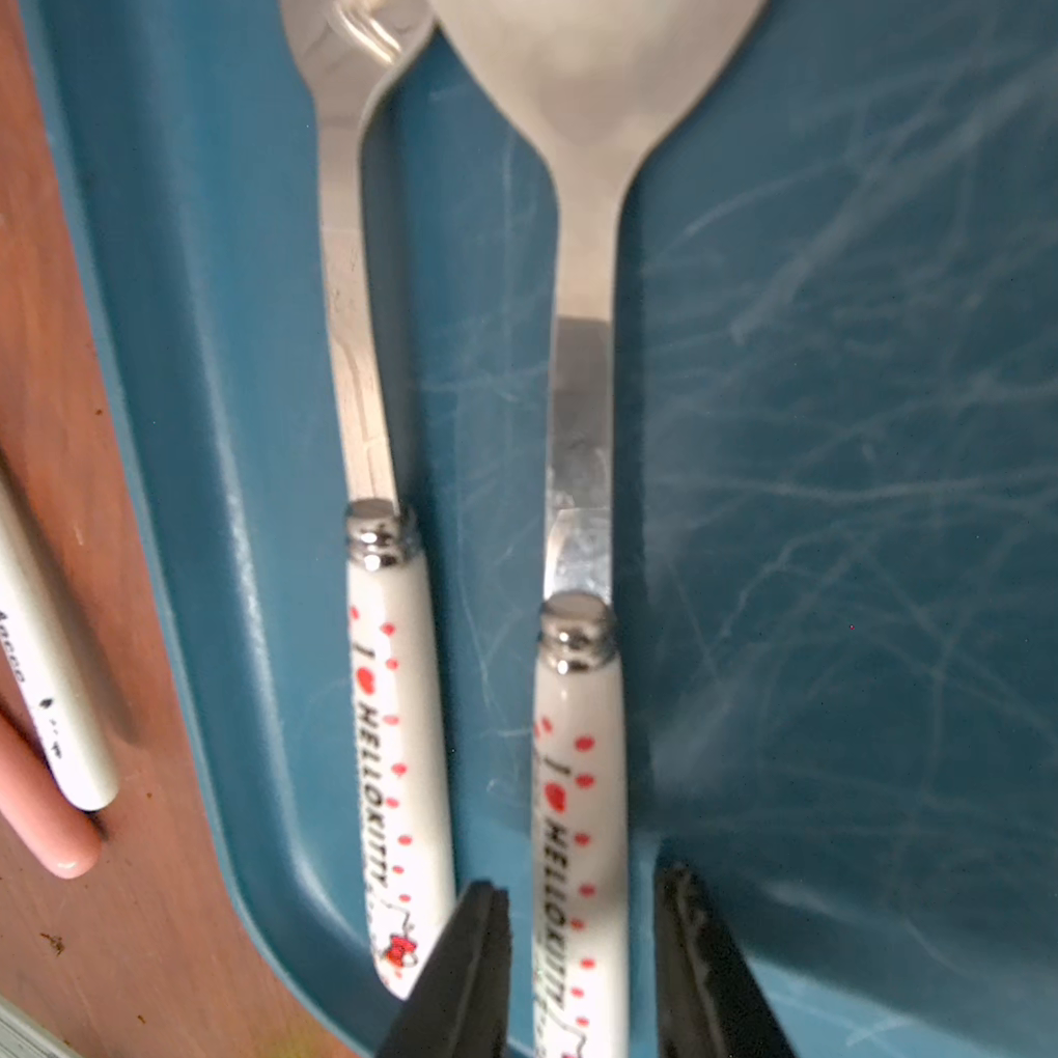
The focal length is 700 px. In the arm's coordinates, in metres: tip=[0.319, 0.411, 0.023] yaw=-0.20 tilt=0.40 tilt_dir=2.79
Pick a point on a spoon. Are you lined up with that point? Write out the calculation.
Spoon: pixel (597, 15)
Where the gripper would land: (595, 924)
Offset right in the picture ≈ -0.001 m
Offset up in the picture ≈ 0.098 m
Picture right, in the arm's axes = (cos(yaw), sin(yaw)) = (cos(-0.20), sin(-0.20)) = (0.980, -0.199)
Picture up, in the arm's axes = (-sin(yaw), cos(yaw)) = (0.199, 0.980)
Move = offset right * picture right + offset up * picture up = -0.001 * (0.980, -0.199) + 0.098 * (0.199, 0.980) = (0.019, 0.096) m
Target = tip + move = (0.319, 0.411) + (0.019, 0.096) = (0.338, 0.507) m
Distance to move = sqrt(0.019^2 + 0.096^2) = 0.098 m
Lined up (within 0.02 m)? 0.098 >= 0.02, so no
